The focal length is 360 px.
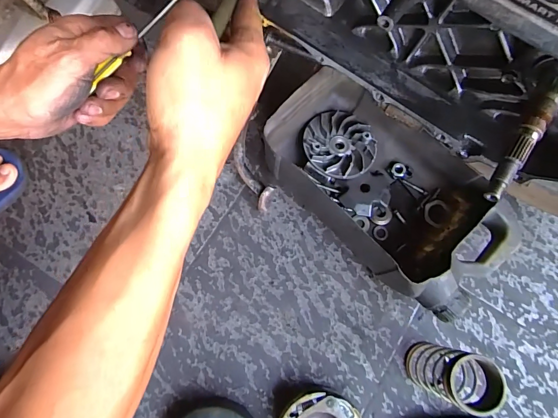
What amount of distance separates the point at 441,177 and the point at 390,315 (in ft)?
0.686

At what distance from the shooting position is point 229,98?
211mm

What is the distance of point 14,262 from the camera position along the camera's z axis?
1.630ft

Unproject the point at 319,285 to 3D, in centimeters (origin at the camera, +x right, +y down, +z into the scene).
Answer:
(5.6, 10.6, 49.9)

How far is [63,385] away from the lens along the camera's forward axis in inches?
7.56

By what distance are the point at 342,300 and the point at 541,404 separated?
0.287 m

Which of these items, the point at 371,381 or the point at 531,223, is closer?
the point at 371,381

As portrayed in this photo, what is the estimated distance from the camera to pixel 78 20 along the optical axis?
0.919ft

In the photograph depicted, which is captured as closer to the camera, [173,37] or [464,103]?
[173,37]

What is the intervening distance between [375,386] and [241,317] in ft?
0.653

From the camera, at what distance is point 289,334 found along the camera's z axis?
1.586 feet

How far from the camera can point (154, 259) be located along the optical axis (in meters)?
0.207

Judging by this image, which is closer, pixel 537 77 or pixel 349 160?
pixel 537 77

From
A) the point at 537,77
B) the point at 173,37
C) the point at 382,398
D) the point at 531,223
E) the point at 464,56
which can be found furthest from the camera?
the point at 531,223

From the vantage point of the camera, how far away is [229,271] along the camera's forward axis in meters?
0.500

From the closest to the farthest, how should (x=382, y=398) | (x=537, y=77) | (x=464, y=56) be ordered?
1. (x=537, y=77)
2. (x=464, y=56)
3. (x=382, y=398)

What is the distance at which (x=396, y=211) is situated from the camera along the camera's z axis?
0.514 metres

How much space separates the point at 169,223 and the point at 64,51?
16.3cm

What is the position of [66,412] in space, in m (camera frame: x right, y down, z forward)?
(-0.114, 0.109, 0.191)

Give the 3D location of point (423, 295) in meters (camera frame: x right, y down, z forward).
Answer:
(0.169, 0.101, 0.418)

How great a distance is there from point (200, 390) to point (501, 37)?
1.606 ft

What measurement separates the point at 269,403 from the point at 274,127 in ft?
1.162

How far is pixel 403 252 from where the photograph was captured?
50.1 centimetres
